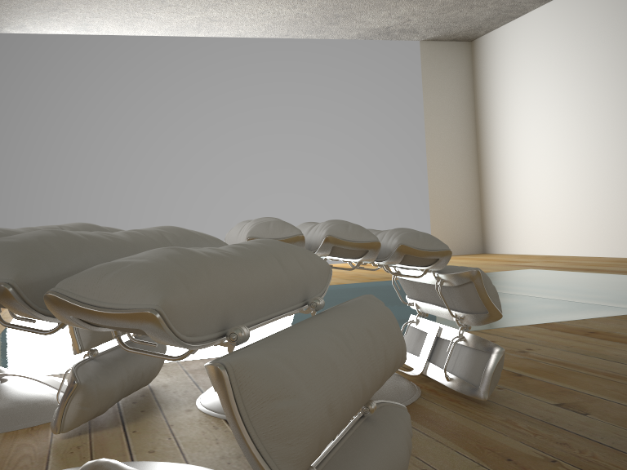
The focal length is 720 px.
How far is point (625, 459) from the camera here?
1216mm

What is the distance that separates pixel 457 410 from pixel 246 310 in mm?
897

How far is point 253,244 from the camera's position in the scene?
0.98 meters

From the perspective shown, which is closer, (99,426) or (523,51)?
(99,426)

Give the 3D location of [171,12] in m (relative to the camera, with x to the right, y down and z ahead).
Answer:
(-1.30, -2.04, 6.55)

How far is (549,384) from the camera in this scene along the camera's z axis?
1771 mm

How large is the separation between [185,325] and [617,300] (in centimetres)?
306

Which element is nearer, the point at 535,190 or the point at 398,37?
the point at 535,190

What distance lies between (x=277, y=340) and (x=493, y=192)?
25.4 feet

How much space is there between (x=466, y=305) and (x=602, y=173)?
17.6ft

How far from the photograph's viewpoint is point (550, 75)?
23.2ft

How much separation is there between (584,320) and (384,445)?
2.06m

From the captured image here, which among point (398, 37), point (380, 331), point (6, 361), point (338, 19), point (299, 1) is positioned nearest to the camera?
point (380, 331)

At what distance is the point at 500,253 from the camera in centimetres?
809

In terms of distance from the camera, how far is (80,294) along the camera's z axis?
2.17 ft

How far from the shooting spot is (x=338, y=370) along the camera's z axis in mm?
730

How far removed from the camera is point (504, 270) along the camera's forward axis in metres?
5.57

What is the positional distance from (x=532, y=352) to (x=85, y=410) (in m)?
1.33

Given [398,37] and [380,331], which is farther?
[398,37]

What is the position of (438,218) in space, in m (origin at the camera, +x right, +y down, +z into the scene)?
(1.41, -0.19, 8.25)

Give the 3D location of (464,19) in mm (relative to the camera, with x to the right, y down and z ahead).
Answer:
(1546, -2209, 7424)

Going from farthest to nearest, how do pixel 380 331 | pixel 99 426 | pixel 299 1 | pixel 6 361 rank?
1. pixel 299 1
2. pixel 6 361
3. pixel 99 426
4. pixel 380 331

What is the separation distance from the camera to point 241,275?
0.82 meters
